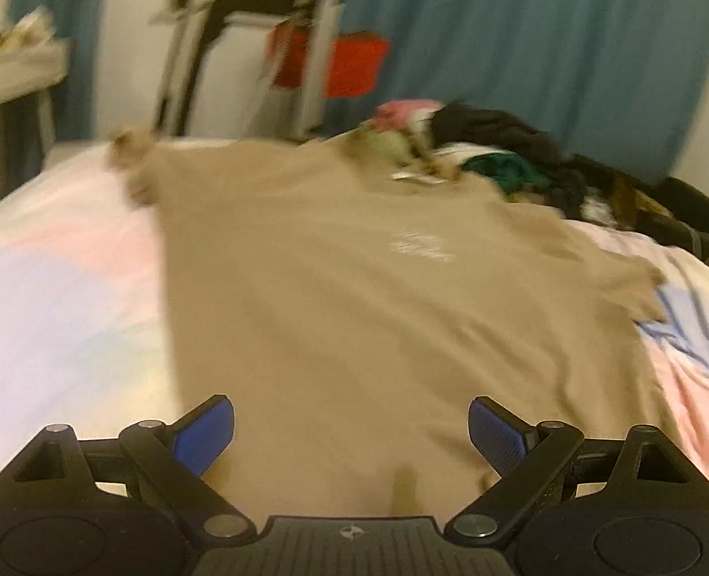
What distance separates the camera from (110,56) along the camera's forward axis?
1.34m

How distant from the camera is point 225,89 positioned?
146.2cm

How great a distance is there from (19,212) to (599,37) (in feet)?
6.26

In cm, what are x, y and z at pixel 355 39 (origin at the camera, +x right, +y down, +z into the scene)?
(0.2, -69.7, 104.9)

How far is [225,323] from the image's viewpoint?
0.922ft

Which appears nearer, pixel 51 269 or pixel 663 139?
pixel 51 269

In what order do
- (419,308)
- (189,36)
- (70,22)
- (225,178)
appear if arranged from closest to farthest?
1. (419,308)
2. (225,178)
3. (189,36)
4. (70,22)

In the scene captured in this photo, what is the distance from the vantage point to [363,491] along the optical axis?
201 mm

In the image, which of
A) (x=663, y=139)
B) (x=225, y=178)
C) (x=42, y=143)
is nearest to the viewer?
(x=225, y=178)

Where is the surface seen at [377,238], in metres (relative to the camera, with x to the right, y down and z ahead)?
(0.023, -0.048, 0.408)

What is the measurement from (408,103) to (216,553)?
139.3 centimetres

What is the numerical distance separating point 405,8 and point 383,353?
144.8 centimetres

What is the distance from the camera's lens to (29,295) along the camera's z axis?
0.855ft

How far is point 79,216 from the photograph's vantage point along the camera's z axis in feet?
1.16

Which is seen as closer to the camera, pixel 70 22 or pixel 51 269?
pixel 51 269

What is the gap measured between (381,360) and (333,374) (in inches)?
1.41

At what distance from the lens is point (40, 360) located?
220mm

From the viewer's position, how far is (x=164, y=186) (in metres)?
0.38

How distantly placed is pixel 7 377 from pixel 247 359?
6.56 inches

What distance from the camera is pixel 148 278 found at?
1.013 ft

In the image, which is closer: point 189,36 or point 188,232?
point 188,232

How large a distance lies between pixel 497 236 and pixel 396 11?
4.069ft

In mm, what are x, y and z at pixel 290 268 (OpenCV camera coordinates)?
(-52, -16, 347)
